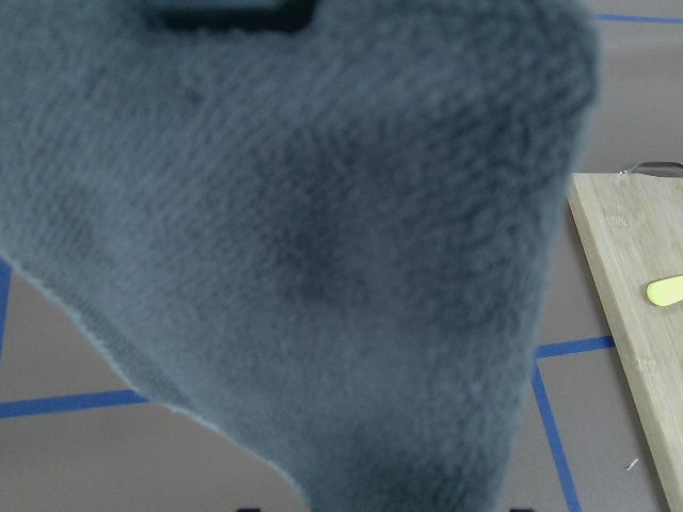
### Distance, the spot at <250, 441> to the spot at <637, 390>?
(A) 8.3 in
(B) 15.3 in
(B) 15.3 in

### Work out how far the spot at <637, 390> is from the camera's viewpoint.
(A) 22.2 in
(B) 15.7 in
(B) 15.7 in

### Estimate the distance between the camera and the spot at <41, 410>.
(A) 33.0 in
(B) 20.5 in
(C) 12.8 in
(C) 12.8 in

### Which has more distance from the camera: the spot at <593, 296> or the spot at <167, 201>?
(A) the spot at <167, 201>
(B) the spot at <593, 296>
(B) the spot at <593, 296>

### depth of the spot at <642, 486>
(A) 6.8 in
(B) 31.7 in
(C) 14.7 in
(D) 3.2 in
(C) 14.7 in

